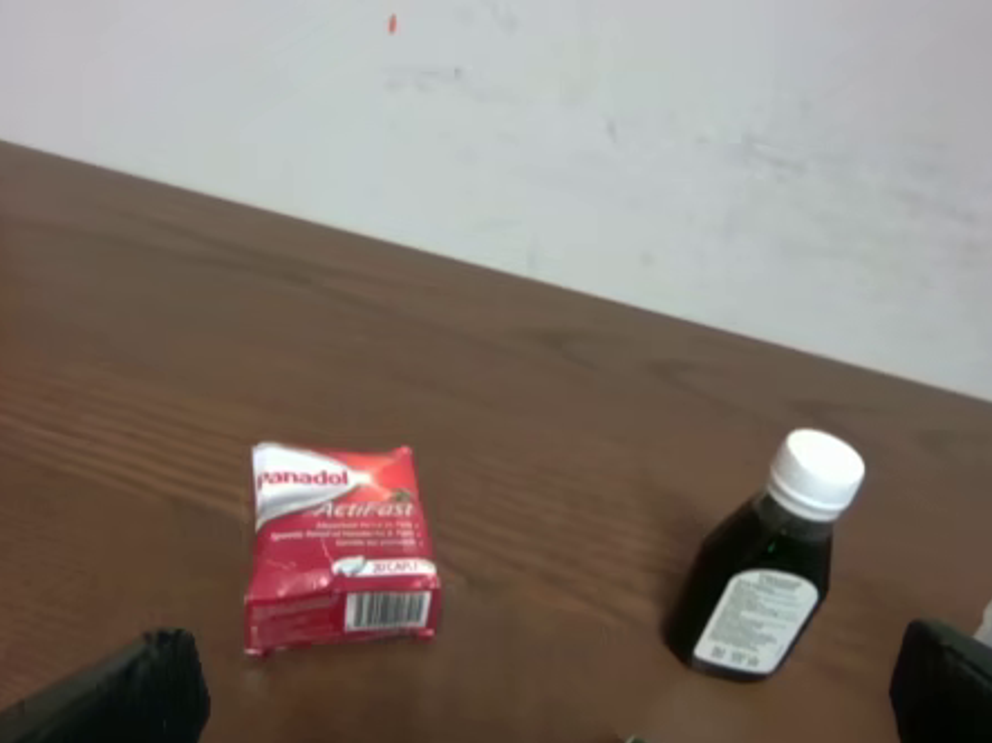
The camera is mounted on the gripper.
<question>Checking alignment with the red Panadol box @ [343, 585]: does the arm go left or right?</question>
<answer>left</answer>
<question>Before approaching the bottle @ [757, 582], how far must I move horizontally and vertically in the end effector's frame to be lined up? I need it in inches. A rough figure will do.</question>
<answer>right: 3 in, down: 4 in</answer>
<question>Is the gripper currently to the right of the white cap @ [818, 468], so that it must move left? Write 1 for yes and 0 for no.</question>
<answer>0</answer>
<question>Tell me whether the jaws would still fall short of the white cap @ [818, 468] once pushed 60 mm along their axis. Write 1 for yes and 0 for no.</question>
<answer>1</answer>
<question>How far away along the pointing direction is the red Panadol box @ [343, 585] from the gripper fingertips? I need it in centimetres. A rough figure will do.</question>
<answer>14 cm</answer>
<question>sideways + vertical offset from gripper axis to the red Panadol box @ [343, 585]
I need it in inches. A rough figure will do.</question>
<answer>left: 3 in, down: 4 in</answer>
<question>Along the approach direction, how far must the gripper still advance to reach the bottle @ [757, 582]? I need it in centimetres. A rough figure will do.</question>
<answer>15 cm</answer>
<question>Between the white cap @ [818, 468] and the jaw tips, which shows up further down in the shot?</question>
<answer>the jaw tips</answer>
